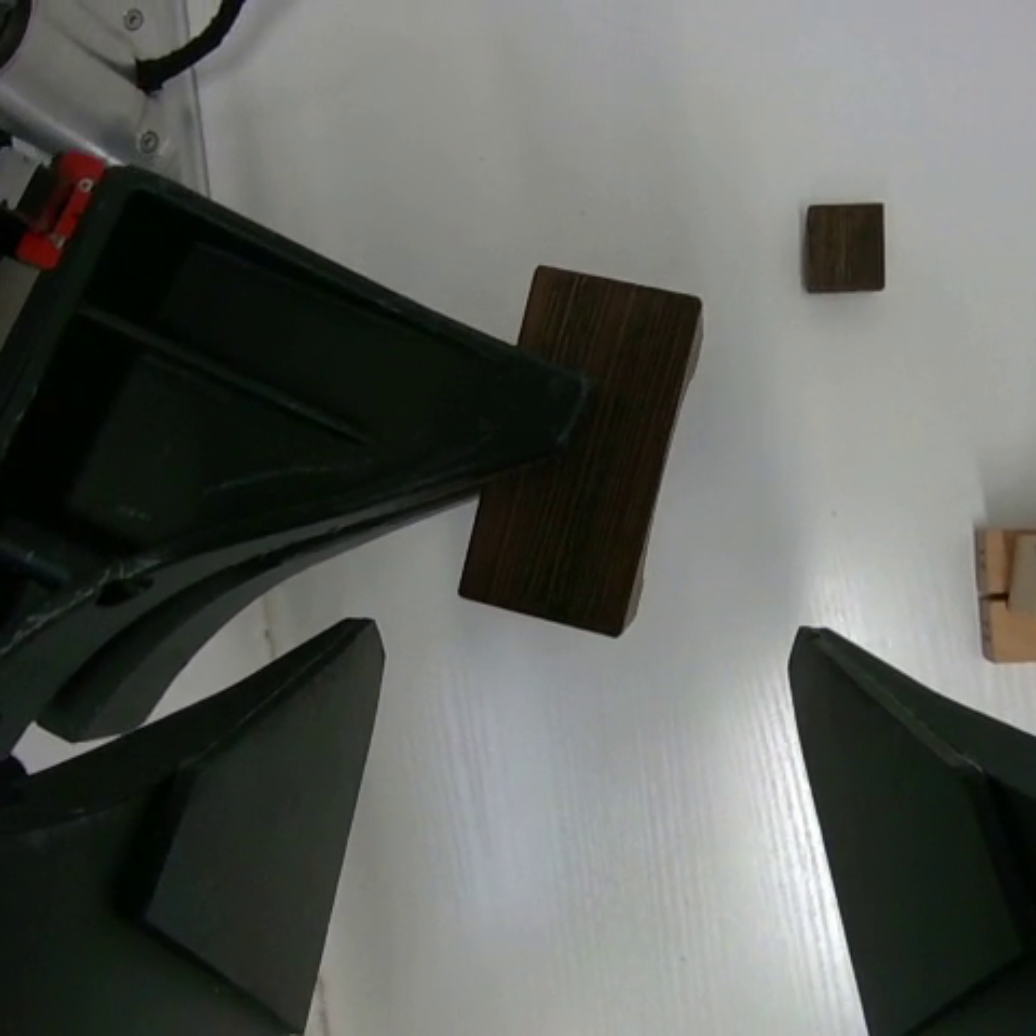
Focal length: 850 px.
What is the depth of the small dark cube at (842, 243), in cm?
33.4
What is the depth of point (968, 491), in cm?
34.0
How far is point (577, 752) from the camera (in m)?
0.362
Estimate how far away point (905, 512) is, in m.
0.344
